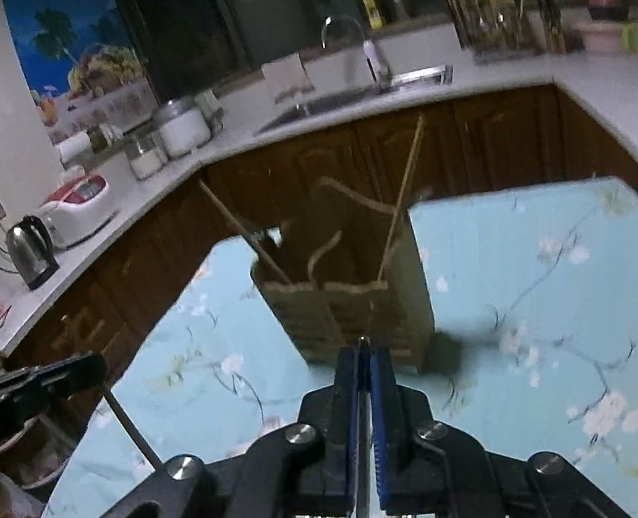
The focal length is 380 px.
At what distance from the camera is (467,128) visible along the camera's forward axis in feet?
3.780

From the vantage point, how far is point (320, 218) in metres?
0.370

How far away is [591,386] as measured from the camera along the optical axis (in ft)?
0.835

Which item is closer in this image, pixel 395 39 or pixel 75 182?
pixel 75 182

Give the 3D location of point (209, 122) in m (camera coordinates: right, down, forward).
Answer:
(-0.640, -0.776, 2.033)

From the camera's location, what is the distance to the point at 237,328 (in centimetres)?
53.3

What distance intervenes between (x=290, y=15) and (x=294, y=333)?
192.4 centimetres

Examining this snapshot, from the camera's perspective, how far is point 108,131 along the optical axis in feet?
5.715

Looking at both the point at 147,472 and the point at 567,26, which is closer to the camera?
the point at 147,472

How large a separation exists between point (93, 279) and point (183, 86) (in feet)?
5.198

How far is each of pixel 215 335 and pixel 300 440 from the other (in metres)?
0.494

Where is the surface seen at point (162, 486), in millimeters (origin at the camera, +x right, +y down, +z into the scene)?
(-30, 42, 57)

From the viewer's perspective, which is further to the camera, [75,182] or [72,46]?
[72,46]

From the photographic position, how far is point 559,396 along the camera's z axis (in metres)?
0.264

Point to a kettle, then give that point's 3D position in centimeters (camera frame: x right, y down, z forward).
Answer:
(33, 241), at (-98.1, -5.9, 102.7)

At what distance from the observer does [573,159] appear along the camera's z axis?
95.3cm

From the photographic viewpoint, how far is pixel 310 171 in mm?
1454
